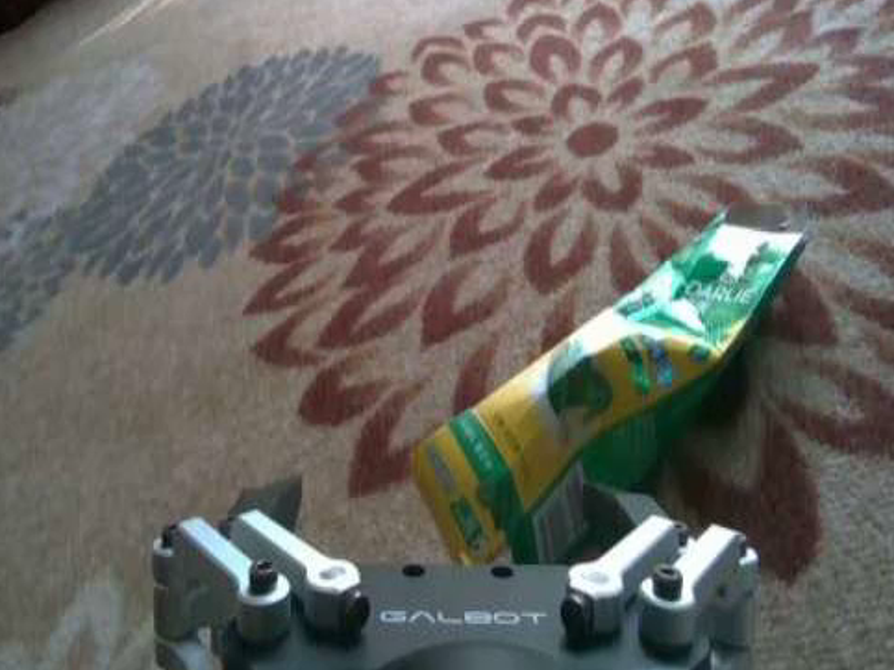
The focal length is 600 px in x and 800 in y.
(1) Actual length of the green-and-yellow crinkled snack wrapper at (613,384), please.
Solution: Best guess, 19.7 cm.
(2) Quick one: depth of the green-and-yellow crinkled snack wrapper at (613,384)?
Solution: Estimated at 26.3 cm.
